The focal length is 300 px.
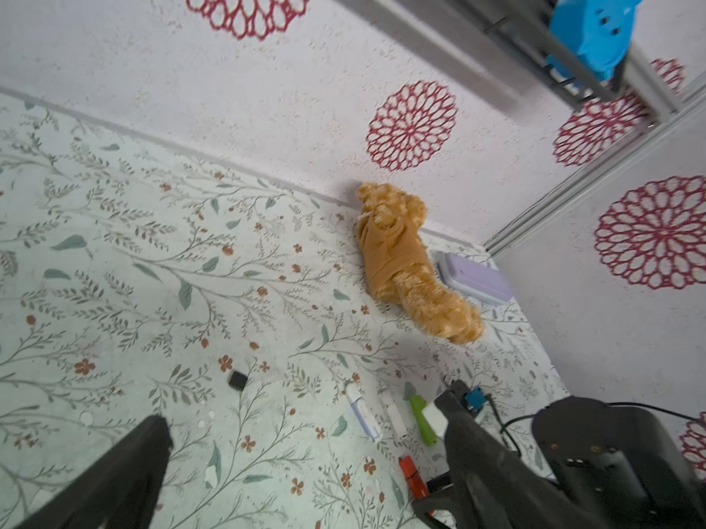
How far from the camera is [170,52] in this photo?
380mm

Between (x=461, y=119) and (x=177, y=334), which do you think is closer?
(x=177, y=334)

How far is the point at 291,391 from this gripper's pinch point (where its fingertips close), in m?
0.272

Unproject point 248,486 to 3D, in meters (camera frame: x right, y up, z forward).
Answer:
(-0.099, -0.196, 0.269)

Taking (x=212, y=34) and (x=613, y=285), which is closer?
(x=212, y=34)

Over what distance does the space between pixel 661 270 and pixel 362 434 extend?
699mm

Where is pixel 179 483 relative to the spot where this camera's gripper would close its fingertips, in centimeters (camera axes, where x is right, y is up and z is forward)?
(-13.8, -12.8, 14.6)

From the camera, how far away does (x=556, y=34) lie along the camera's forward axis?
0.406 metres

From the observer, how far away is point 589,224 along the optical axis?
2.563 ft

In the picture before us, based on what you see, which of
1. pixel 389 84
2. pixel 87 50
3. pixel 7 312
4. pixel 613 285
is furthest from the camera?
pixel 613 285

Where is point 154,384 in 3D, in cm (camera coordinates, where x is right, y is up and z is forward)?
(-19.6, -11.1, 27.0)

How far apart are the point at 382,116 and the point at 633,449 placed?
496mm

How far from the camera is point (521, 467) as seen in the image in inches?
2.87

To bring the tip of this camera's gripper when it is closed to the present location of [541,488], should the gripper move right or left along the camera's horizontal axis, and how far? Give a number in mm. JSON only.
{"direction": "right", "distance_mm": 51}

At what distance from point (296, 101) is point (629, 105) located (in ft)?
2.145

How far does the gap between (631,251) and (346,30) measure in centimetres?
72.6

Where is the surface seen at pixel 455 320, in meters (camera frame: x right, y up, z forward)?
(0.132, -0.070, 0.416)

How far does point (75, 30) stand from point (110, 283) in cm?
31.9

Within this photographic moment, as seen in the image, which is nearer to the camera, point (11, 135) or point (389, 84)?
point (11, 135)

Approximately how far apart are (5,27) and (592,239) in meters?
1.111

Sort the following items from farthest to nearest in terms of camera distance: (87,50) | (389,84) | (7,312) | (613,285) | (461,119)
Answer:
1. (613,285)
2. (461,119)
3. (389,84)
4. (87,50)
5. (7,312)

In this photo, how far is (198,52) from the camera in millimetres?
389

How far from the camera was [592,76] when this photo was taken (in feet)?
1.438

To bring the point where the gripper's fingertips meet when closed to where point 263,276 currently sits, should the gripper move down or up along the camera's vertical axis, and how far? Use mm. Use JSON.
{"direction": "up", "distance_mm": 34}

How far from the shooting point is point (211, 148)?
0.494 metres

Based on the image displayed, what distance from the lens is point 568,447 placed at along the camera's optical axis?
0.239 m

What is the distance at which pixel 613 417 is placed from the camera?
0.791 ft
